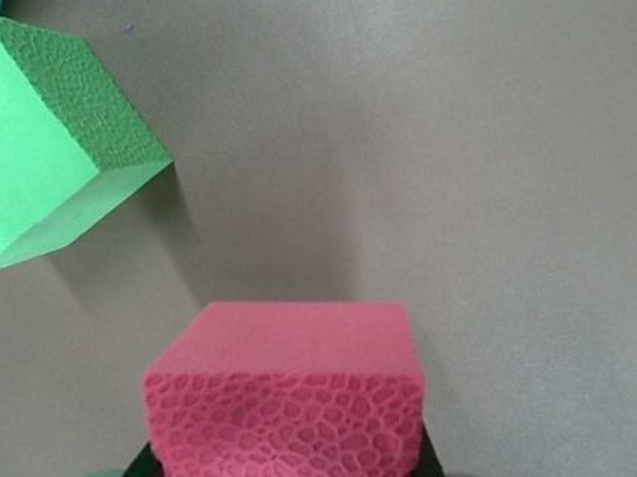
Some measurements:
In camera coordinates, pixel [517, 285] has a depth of 23 cm.
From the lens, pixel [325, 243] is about 24 cm away.
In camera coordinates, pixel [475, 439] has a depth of 25 cm.
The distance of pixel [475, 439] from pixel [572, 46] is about 16 cm.
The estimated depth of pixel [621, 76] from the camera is 21 cm.
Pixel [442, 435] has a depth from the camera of 25 cm.
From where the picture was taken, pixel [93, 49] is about 23 cm away.
